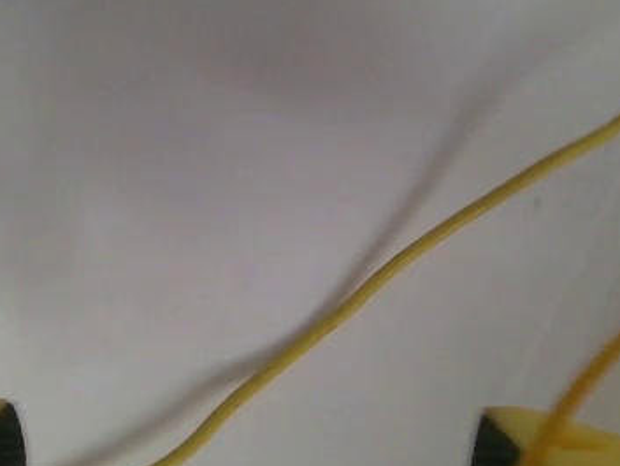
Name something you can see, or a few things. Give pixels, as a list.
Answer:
- yellow cable [429, 241]

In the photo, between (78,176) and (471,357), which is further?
(471,357)

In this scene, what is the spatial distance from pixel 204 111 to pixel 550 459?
87mm

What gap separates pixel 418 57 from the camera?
14.8 centimetres

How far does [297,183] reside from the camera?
14.2 cm

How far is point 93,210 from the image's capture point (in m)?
0.130

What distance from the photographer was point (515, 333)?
0.527 feet

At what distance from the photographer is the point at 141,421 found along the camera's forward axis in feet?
0.446

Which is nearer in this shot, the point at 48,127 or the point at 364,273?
the point at 48,127

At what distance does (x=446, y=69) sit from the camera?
0.151 m

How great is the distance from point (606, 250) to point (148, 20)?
115 millimetres

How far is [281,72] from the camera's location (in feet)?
0.457

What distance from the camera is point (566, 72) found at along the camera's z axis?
6.29 inches

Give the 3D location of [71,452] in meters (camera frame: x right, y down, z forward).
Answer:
(-0.046, 0.042, 0.132)

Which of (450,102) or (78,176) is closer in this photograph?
(78,176)

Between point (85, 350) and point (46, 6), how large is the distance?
0.066 meters

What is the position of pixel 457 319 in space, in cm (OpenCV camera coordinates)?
(3.2, 1.8, 15.6)
